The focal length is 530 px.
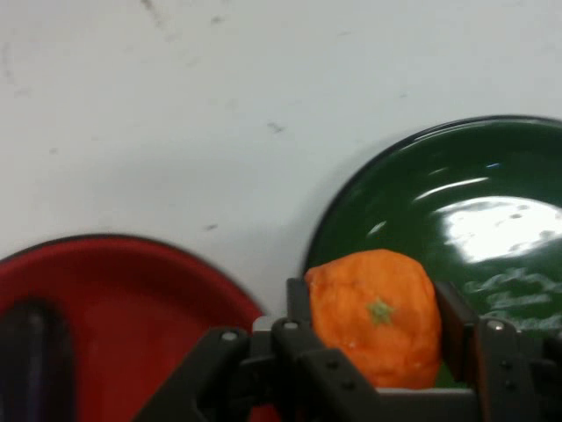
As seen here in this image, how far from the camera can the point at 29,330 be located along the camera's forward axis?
281mm

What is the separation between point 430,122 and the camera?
0.33 m

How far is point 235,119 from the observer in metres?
0.35

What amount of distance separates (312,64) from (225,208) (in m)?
0.12

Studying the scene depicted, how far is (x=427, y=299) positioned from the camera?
0.16 m

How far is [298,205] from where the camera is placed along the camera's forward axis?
32.6cm

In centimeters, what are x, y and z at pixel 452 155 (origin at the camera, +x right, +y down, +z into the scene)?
(9.7, -3.1, 30.4)

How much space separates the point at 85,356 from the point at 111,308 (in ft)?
0.10

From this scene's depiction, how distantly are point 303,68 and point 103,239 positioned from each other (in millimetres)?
172

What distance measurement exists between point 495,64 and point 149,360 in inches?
10.96

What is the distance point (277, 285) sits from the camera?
0.31 m

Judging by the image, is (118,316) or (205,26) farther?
(205,26)

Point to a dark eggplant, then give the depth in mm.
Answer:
(31, 360), 273 mm

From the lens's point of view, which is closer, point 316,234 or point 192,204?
point 316,234

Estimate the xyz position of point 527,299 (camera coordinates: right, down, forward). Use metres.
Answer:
(0.131, 0.048, 0.286)

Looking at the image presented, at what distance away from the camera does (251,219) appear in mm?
327

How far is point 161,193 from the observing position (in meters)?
0.34

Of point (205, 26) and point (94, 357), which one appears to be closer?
point (94, 357)
